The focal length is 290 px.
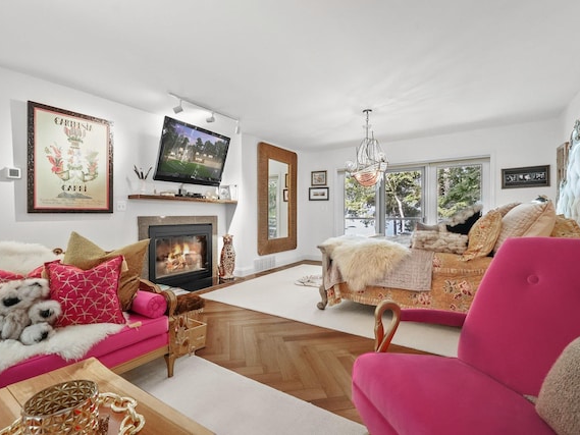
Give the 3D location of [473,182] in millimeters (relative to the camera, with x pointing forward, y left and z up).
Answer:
(5330, -3218, 609)

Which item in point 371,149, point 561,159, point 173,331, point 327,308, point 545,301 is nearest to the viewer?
point 545,301

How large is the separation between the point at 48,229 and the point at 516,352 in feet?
12.4

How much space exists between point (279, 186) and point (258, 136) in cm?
125

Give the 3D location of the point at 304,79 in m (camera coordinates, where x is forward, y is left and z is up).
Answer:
(3.06, -0.14, 1.42)

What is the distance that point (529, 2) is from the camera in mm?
1995

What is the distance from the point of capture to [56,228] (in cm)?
295

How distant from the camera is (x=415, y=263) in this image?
114 inches

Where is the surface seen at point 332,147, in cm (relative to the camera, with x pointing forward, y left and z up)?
(636, -91, 151)

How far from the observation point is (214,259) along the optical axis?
182 inches

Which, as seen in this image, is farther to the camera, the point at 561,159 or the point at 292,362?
the point at 561,159

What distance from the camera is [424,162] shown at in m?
5.62

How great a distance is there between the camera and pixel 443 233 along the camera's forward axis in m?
3.00

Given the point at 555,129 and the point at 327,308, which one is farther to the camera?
the point at 555,129

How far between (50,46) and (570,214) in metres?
4.88

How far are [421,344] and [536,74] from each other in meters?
2.92

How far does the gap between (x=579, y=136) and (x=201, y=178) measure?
4.30 meters

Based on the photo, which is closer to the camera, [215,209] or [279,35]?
[279,35]

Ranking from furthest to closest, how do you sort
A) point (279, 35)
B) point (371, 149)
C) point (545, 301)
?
point (371, 149), point (279, 35), point (545, 301)

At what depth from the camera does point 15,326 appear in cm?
143

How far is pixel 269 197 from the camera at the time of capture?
19.2ft

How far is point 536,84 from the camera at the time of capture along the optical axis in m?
3.31

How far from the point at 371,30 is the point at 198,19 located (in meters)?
1.28
